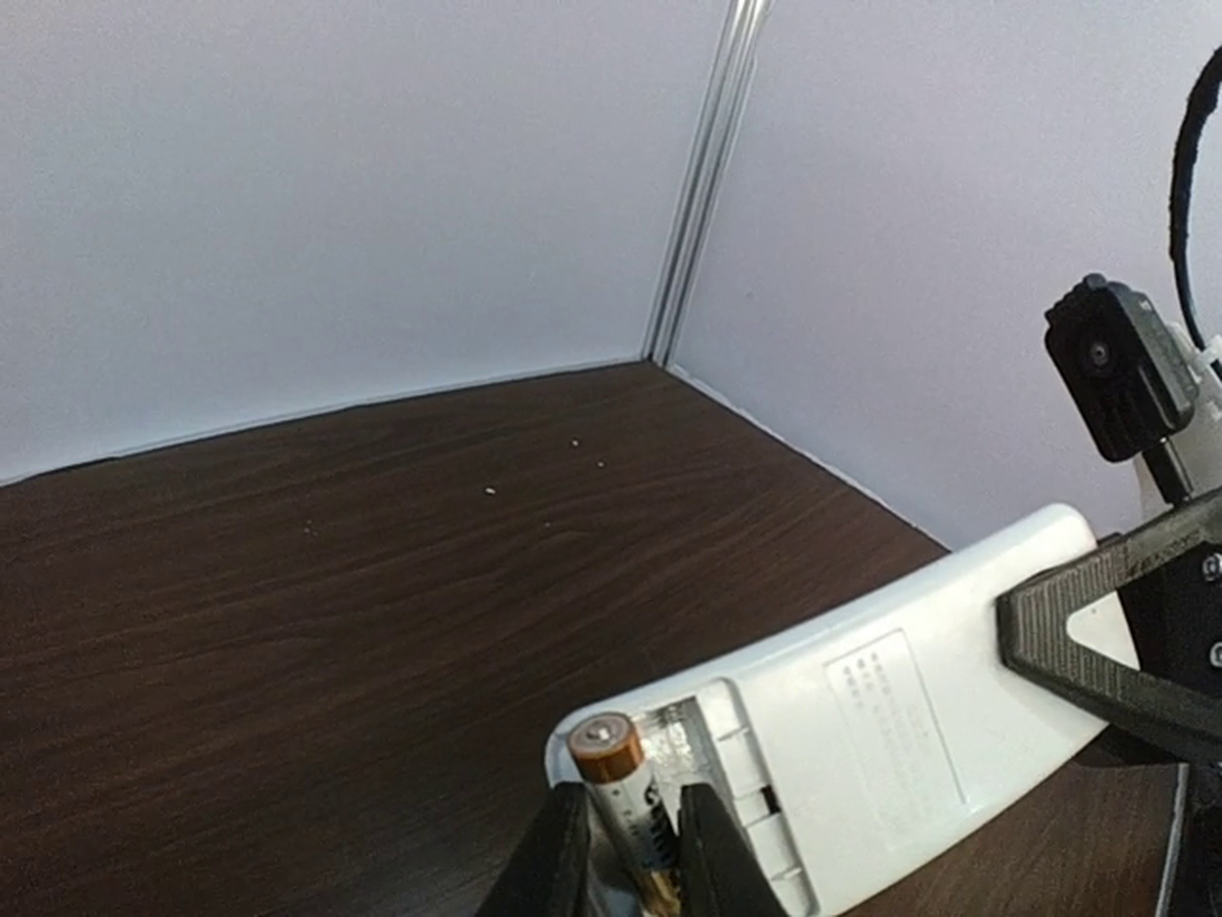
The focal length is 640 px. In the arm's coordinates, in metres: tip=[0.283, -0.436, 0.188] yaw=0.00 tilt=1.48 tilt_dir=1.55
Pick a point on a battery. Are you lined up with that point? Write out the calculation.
Battery: at (604, 744)
Where the gripper would land, going straight down: (634, 810)
Offset right in the picture ≈ -0.008 m
Offset up in the picture ≈ 0.001 m
Picture right, in the arm's axes = (cos(yaw), sin(yaw)) = (cos(0.00), sin(0.00)) = (1.000, 0.000)
Picture up, in the arm's axes = (-sin(yaw), cos(yaw)) = (0.000, 1.000)
Move = offset right × picture right + offset up × picture up = -0.008 × (1.000, 0.000) + 0.001 × (0.000, 1.000) = (-0.008, 0.001) m
New position = tip + move = (0.283, -0.436) + (-0.008, 0.001) = (0.275, -0.435) m
Distance to move = √((-0.008)² + 0.001²) = 0.008 m
Lined up (within 0.02 m)? 0.008 < 0.02, so yes
